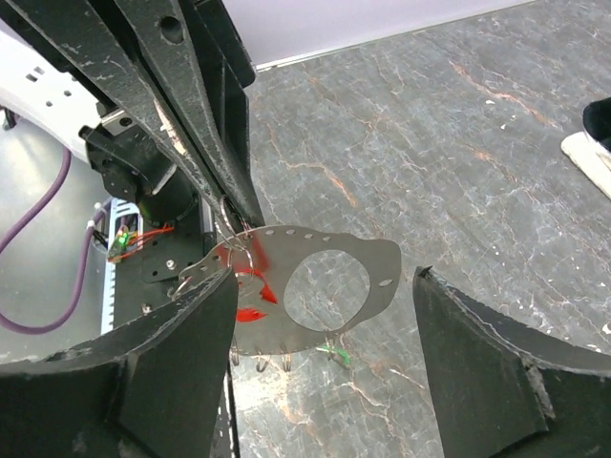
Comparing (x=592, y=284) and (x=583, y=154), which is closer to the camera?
(x=592, y=284)

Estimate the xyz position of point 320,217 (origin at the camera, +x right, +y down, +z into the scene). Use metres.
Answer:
(0.018, -0.014, 0.477)

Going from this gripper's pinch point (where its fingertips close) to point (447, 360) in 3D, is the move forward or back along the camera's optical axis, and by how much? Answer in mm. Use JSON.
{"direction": "back", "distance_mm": 44}

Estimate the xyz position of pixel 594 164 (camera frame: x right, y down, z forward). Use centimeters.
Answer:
(32.2, -7.2, 43.8)

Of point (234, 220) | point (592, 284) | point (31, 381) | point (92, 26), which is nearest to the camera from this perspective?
point (31, 381)

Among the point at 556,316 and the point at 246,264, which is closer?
the point at 246,264

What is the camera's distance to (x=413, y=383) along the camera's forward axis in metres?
0.365

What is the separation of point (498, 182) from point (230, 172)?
39.2cm

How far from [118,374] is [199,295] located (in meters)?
0.048

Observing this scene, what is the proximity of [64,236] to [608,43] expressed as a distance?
773 mm

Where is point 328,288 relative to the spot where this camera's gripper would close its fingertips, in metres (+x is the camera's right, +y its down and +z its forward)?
(0.018, 0.045, 0.279)

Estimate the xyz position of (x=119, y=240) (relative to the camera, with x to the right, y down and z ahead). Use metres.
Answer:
(-0.215, 0.014, 0.492)

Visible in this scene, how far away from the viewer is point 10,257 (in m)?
0.516

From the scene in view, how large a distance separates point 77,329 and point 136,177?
7.19 inches

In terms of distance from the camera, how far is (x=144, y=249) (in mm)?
481

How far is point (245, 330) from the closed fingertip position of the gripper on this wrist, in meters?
0.060

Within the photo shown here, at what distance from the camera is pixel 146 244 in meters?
0.485

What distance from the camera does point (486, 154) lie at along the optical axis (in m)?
0.487

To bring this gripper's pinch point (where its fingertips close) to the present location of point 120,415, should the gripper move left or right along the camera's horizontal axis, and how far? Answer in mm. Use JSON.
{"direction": "left", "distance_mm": 37}

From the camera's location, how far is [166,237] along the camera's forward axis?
19.07 inches

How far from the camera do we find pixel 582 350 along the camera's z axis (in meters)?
0.073

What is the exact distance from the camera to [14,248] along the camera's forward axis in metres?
0.523

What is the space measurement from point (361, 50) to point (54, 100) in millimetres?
429

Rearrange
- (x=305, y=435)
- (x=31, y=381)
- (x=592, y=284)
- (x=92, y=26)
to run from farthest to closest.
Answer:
(x=592, y=284)
(x=305, y=435)
(x=92, y=26)
(x=31, y=381)

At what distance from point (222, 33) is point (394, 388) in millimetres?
315

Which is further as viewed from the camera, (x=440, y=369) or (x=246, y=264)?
(x=246, y=264)

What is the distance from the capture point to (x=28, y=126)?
2.125 feet
